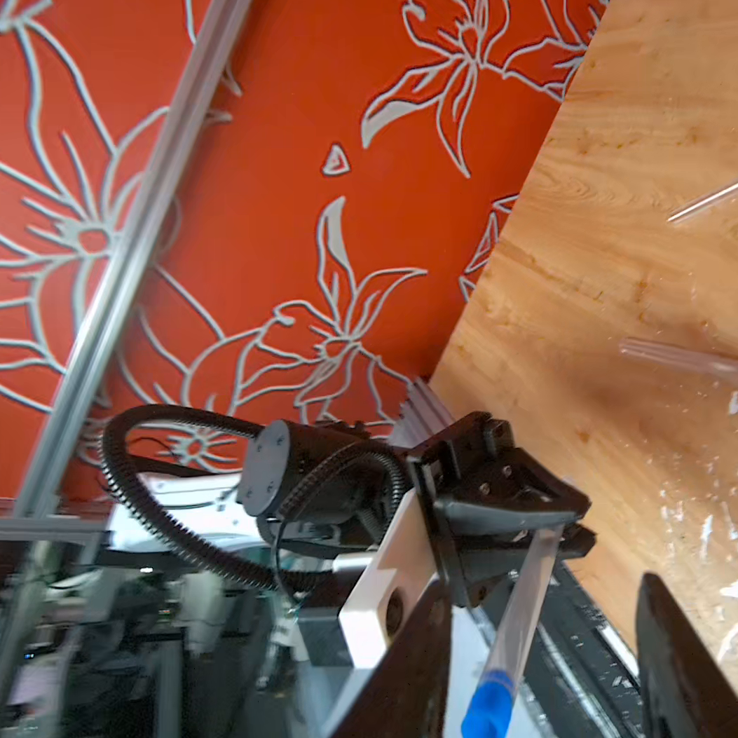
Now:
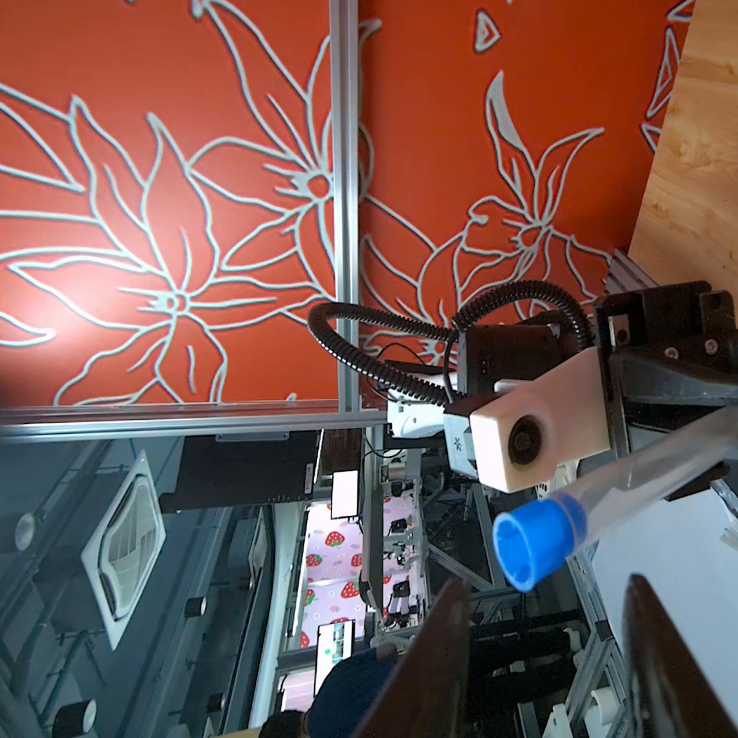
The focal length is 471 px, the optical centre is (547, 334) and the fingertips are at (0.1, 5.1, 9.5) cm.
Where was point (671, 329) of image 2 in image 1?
[471, 461]
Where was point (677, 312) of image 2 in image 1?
[474, 446]
